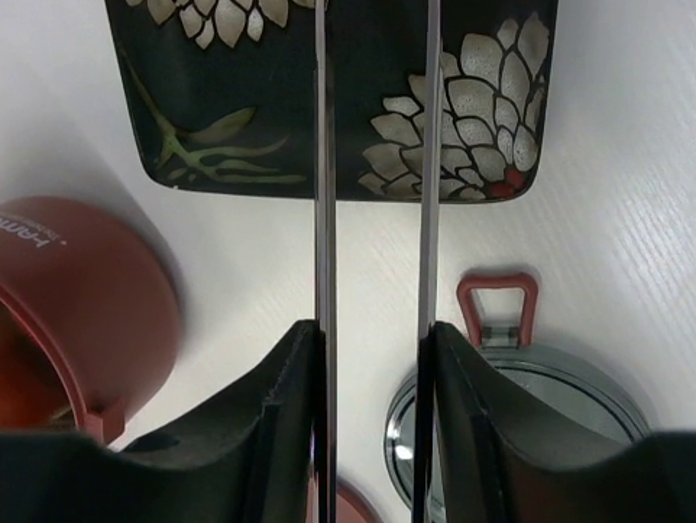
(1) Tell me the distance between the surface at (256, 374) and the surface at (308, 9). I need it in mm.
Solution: ~189 millimeters
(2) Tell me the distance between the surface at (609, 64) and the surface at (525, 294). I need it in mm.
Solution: ~107 millimeters
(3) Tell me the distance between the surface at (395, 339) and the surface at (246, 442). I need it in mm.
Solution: ~237 millimeters
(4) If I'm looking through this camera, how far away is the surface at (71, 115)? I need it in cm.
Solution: ~31.9 centimeters
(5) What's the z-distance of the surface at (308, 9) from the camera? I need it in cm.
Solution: ~24.3 centimeters
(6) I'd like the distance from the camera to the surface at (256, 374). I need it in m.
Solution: ~0.105 meters
